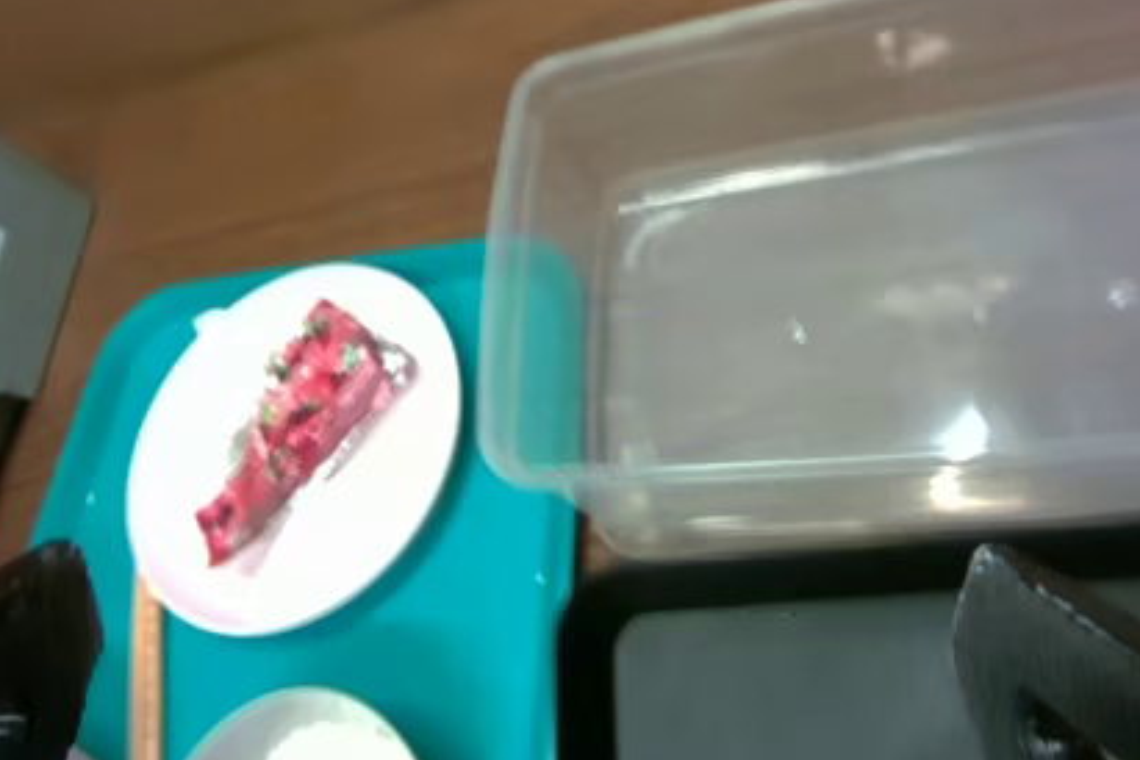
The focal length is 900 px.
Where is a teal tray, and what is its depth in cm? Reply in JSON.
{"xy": [434, 650], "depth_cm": 37.7}
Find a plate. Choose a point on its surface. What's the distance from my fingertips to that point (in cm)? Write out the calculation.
Where the fingertips would meet: pixel (520, 593), depth ≈ 9.5 cm
Plate: pixel (337, 542), depth ≈ 41.6 cm
Ahead = object depth - fingertip depth = 41.6 - 9.5 = 32.1 cm
Right of the fingertips ≈ -8.6 cm
Down from the fingertips ≈ 9.5 cm
Distance = sqrt(ahead^2 + right^2 + down^2) = sqrt(32.1^2 + (-8.6)^2 + 9.5^2) = 34.6 cm
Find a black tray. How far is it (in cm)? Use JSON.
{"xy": [780, 664], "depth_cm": 32.4}
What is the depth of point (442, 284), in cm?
47.6
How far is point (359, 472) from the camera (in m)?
0.432
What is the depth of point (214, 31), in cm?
64.8
